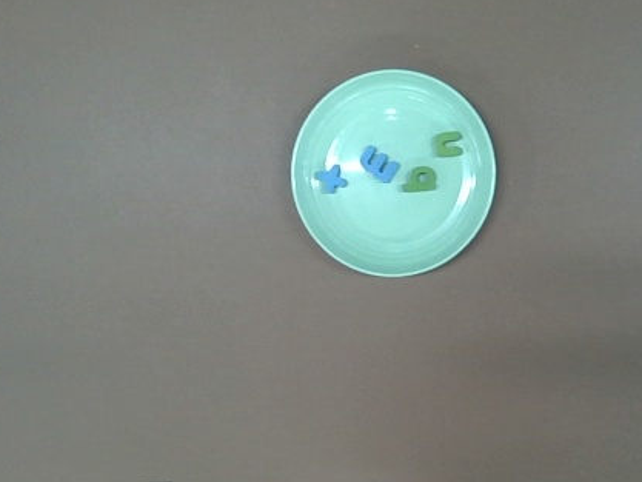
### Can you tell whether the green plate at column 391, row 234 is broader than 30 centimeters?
No.

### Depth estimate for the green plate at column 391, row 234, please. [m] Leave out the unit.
0.613

